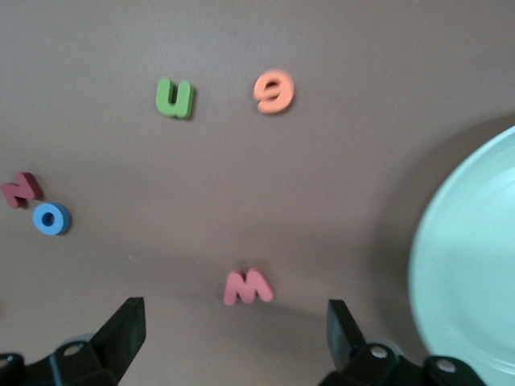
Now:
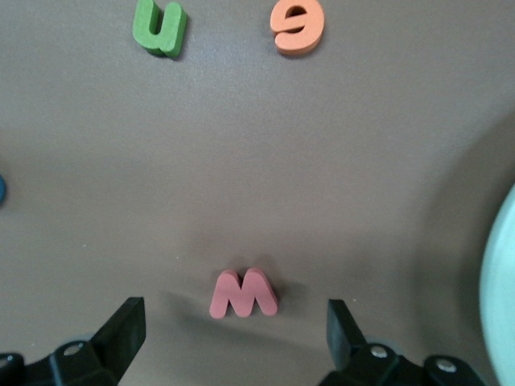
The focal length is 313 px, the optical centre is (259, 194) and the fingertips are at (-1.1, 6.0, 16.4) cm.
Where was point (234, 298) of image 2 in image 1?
[241, 291]
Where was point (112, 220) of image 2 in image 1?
[148, 238]
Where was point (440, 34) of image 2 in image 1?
[381, 93]
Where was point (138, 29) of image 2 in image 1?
[159, 101]
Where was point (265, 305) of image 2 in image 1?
[263, 294]
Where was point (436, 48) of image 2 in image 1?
[379, 103]
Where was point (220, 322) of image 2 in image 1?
[231, 308]
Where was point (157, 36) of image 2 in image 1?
[174, 106]
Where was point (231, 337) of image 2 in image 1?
[240, 318]
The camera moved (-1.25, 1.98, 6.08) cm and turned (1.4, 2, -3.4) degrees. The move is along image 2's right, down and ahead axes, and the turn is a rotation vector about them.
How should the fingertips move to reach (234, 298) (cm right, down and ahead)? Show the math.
Same point in image 1: (241, 291)
Lens distortion: small, but there's too little parallax to triangulate reliably
Depth ≈ 16.4 cm
Right of the camera = (x - centre x) · depth / focal length = (234 - 259) · 16.4 / 313 = -1.3 cm
Down from the camera = (y - centre y) · depth / focal length = (298 - 194) · 16.4 / 313 = 5.4 cm
From the fingertips = (right, down, depth) - fingertips = (-1.3, 5.4, 16.4) - (-1.1, 6.0, 16.4) = (-0.2, -0.6, 0.0) cm
If I closed now, would that point be between the fingertips? yes
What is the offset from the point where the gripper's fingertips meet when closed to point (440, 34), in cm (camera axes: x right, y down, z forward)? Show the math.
Same point in image 1: (381, 93)
Lens distortion: small
With the camera's turn undone = (381, 93) rotated by (-1.4, -2, 3.4) degrees = (373, 110)
Shift in y = 110 - 34 = 76 px
Pixels from centre = 110 - 194 = -84 px
Depth = (focal length · move down - pixels from centre · move ahead) / shift = (313 · 1.98 - (-84) · 6.08) / 76 = (619.74 - (-510.72)) / 76 = 1130.46 / 76 = 14.9 cm
Right of the camera = (x - centre x) · depth / focal length = (440 - 259) · 14.9 / 313 = 8.6 cm
Down from the camera = (y - centre y) · depth / focal length = (34 - 194) · 14.9 / 313 = -7.6 cm
From the fingertips = (right, down, depth) - fingertips = (8.6, -7.6, 14.9) - (-1.1, 6.0, 16.4) = (9.7, -13.6, -1.5) cm
If I closed now, would that point be between the fingertips? no
